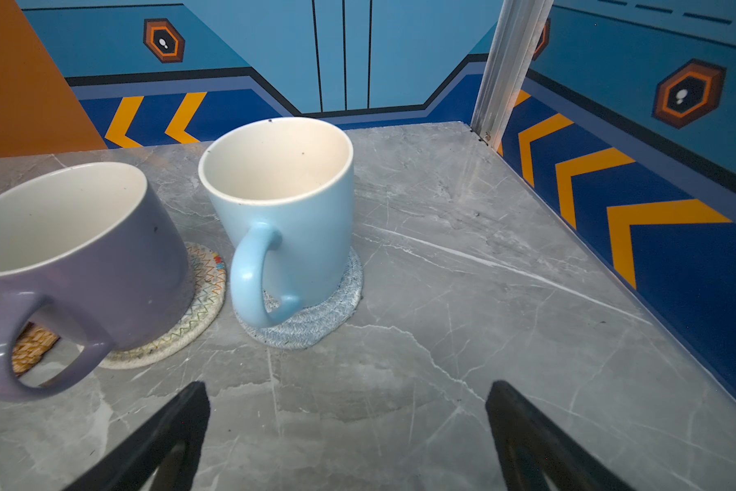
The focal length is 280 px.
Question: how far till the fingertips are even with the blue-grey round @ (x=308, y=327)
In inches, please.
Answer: about 3.4 in

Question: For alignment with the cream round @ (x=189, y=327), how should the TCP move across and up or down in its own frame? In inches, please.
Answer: left by 4.5 in / down by 2.2 in

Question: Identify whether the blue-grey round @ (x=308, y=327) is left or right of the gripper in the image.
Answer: left

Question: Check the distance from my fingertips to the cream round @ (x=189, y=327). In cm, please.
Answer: about 15.4 cm

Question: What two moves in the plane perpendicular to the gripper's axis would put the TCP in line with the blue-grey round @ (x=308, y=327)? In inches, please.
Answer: left by 1.1 in / down by 2.1 in

